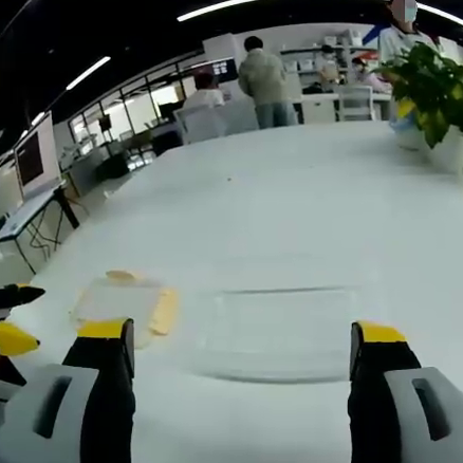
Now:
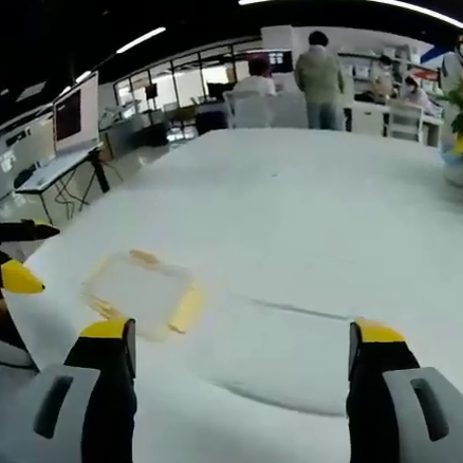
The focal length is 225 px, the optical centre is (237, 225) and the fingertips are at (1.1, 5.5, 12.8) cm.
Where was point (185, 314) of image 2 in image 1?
[165, 318]
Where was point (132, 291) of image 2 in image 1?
[114, 306]
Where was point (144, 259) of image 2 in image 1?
[120, 278]
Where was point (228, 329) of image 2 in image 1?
[207, 322]
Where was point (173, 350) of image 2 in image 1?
[159, 352]
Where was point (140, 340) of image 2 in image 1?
[135, 342]
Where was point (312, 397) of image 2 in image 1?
[308, 368]
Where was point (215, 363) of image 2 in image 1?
[201, 355]
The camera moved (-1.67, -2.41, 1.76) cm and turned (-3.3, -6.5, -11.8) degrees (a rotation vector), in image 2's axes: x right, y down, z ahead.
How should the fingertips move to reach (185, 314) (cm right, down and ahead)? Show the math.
Same point in image 1: (165, 318)
Lens distortion: large, but it has little effect on this depth
Without the rotation = (165, 318) rotated by (3.3, 6.5, 11.8) degrees = (178, 287)
Disparity in y = 287 − 314 = -27 px
Pixels from centre = 287 − 225 = 62 px
Depth = (focal length × move down − pixels from centre × move ahead) ÷ disparity = (225 × (-2.41) − 62 × 1.76) ÷ (-27) = (-542.25 − 109.12) ÷ (-27) = -651.37 ÷ (-27) = 24.1 cm
Right of the camera ≈ -6.1 cm
Down from the camera ≈ 10.3 cm
From the fingertips = (right, down, depth) − fingertips = (-6.1, 10.3, 24.1) − (1.1, 5.5, 12.8) = (-7.2, 4.8, 11.3) cm
Would the fingertips close on that exact spot? no
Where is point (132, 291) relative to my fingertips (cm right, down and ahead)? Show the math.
Same point in image 1: (114, 306)
Lens distortion: too large to triangulate
Depth ≈ 28.4 cm
Right of the camera ≈ -14.9 cm
Down from the camera ≈ 9.4 cm
From the fingertips = (right, down, depth) − fingertips = (-14.9, 9.4, 28.4) − (1.1, 5.5, 12.8) = (-16.0, 3.9, 15.6) cm
Would the fingertips close on that exact spot? no
